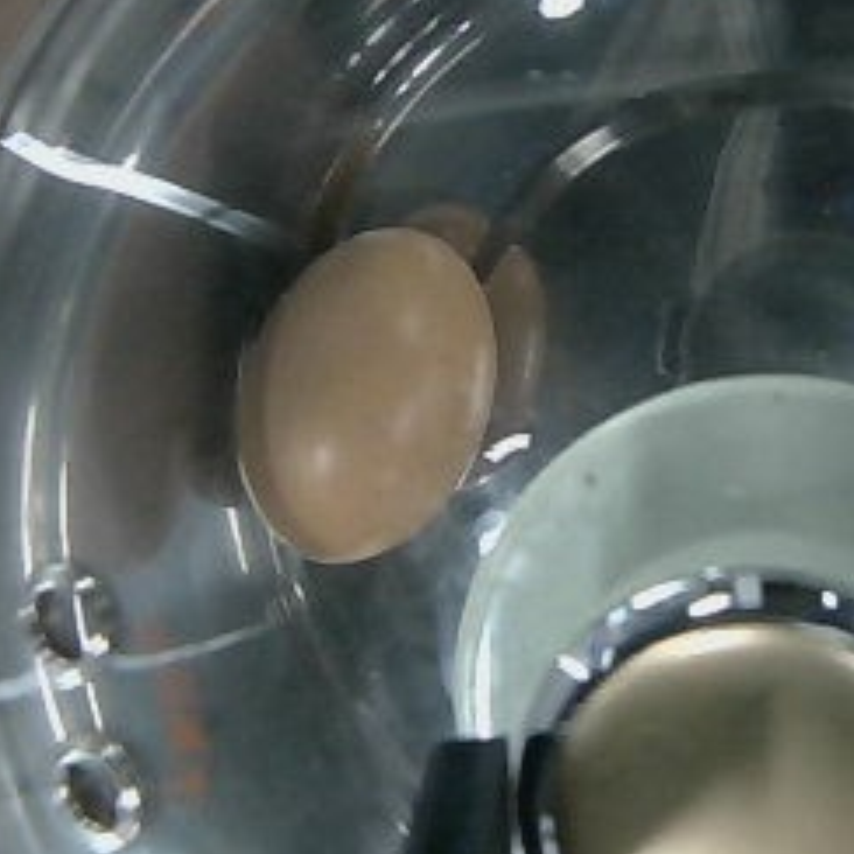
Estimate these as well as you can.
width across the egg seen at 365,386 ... 0.042 m.
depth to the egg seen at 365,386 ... 0.268 m.
